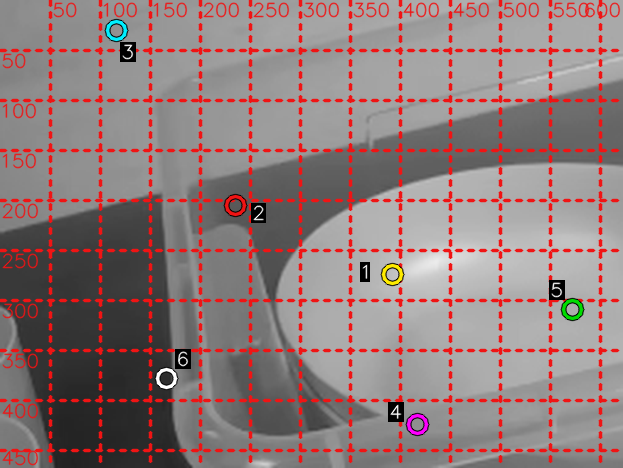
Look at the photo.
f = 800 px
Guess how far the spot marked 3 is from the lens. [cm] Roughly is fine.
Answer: About 56 centimetres from the camera.
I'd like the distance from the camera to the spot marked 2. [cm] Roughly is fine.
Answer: That's 41 centimetres.
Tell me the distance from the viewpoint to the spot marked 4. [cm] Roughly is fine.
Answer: Roughly 18 centimetres.
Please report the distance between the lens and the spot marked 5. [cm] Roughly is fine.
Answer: Around 37 centimetres.
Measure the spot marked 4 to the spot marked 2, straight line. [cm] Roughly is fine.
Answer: Around 25 centimetres, point to point.
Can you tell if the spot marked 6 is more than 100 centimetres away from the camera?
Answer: No
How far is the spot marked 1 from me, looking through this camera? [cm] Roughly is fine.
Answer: About 38 centimetres.
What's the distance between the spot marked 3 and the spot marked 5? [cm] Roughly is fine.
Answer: 36 centimetres
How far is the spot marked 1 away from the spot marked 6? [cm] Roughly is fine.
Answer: I'd say 13 centimetres.
